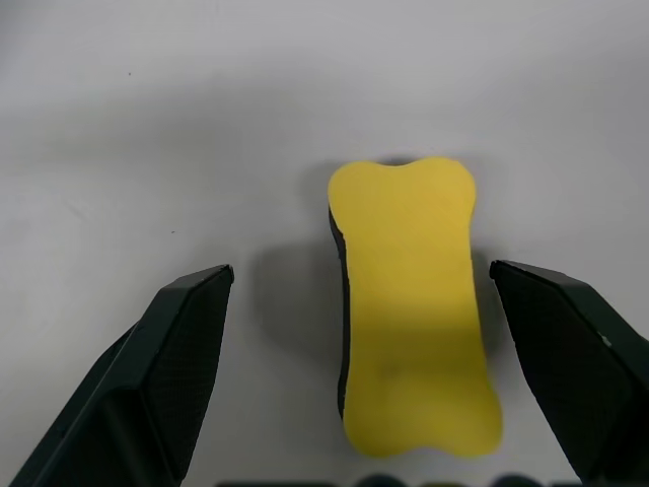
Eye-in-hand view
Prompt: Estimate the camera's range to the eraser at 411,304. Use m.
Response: 0.092 meters

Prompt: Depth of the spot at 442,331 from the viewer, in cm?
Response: 9.0 centimeters

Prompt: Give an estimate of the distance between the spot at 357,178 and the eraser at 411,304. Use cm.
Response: 3.4 centimeters

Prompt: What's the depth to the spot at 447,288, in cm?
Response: 9.3 centimeters

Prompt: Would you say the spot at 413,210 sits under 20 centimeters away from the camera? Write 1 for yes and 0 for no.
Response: 1

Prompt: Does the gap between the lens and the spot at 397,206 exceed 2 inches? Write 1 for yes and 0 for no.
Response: 1

